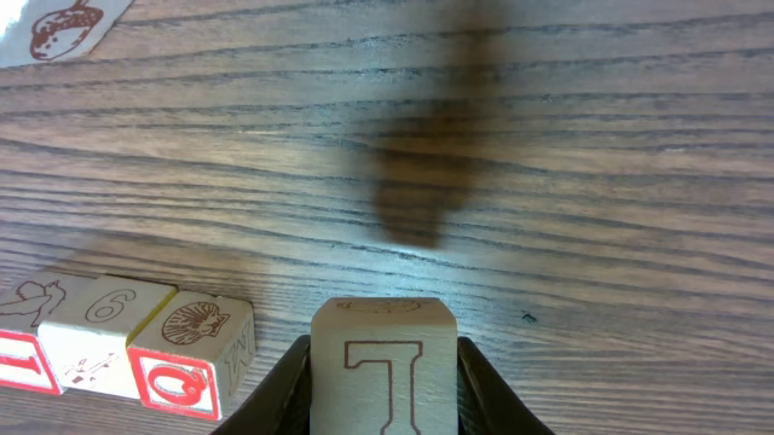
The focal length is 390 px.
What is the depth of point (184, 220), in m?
0.14
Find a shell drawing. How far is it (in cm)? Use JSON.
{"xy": [197, 320], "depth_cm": 13.6}
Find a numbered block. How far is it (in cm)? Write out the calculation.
Location: (382, 338)
Edge pixels: (311, 366), (455, 366)
Size in the image = 455 - 311 = 144 px
Physical size ≈ 3.0 cm
Depth = focal length * physical size / size in the image = 390 * 3.0 / 144 = 8.1 cm
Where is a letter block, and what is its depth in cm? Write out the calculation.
Location: (30, 301)
Edge pixels: (28, 389), (49, 272)
Size in the image = sqrt((49 - 28)^2 + (389 - 272)^2) = 119 px
Physical size ≈ 4.2 cm
Depth = focal length * physical size / size in the image = 390 * 4.2 / 119 = 13.8 cm
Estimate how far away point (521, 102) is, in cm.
10.3
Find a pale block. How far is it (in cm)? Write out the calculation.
Location: (87, 332)
Edge pixels: (93, 391), (113, 277)
Size in the image = sqrt((113 - 93)^2 + (391 - 277)^2) = 116 px
Physical size ≈ 4.0 cm
Depth = focal length * physical size / size in the image = 390 * 4.0 / 116 = 13.4 cm
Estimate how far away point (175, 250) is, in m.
0.14
